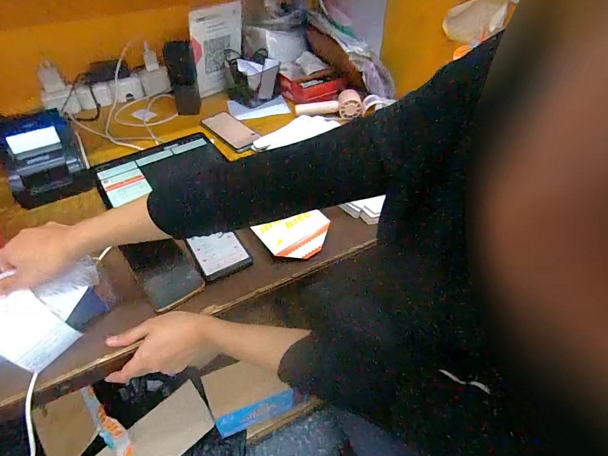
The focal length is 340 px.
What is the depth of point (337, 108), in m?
0.78
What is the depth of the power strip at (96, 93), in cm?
89.5
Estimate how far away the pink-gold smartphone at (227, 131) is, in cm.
79.0
